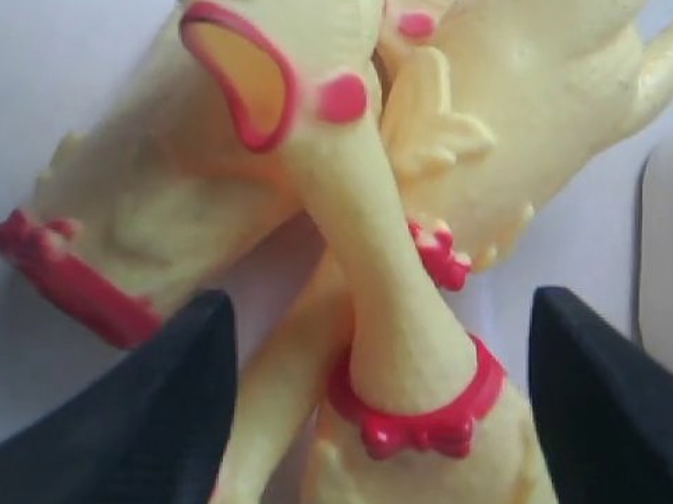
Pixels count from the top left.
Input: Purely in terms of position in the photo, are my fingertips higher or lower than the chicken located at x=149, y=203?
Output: Lower.
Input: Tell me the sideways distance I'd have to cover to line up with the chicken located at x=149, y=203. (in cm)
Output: 5.8cm to the left.
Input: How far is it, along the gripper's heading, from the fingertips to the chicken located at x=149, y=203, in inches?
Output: 2.3in.
